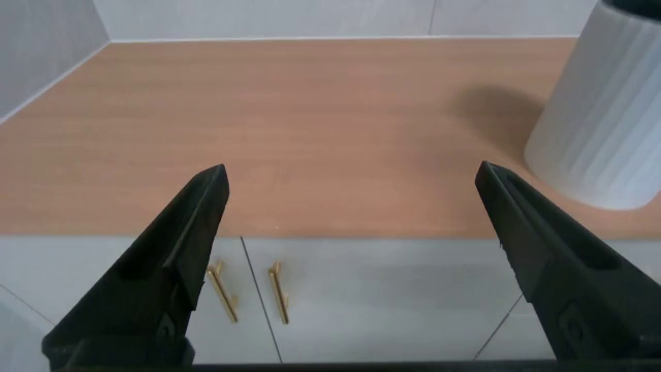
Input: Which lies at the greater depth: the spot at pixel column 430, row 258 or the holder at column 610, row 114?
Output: the spot at pixel column 430, row 258
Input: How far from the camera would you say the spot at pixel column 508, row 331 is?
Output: 0.614 m
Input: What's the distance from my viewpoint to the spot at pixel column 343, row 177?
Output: 0.442 m
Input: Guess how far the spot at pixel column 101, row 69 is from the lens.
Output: 0.712 m
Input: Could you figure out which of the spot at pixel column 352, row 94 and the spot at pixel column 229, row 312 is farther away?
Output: the spot at pixel column 352, row 94
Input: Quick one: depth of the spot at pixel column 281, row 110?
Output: 0.572 m
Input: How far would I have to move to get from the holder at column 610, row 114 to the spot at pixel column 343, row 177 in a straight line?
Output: 0.288 m
